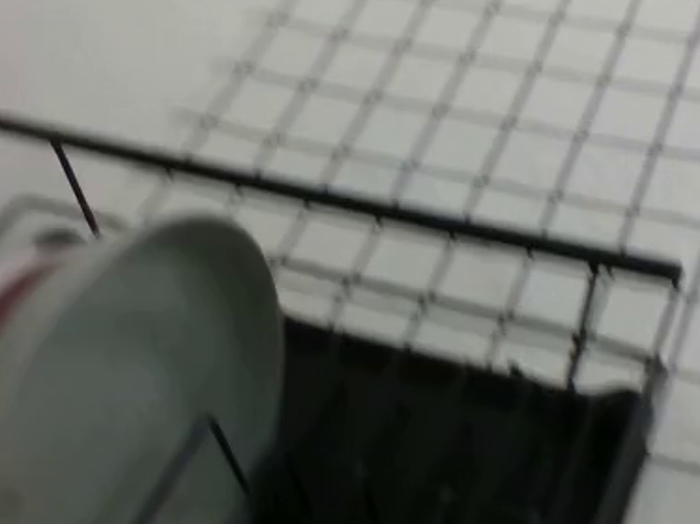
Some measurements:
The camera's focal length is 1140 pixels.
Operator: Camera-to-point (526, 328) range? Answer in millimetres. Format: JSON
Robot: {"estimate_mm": 500}
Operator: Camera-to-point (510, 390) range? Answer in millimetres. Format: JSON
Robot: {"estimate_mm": 472}
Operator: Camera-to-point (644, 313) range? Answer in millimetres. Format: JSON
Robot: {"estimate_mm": 502}
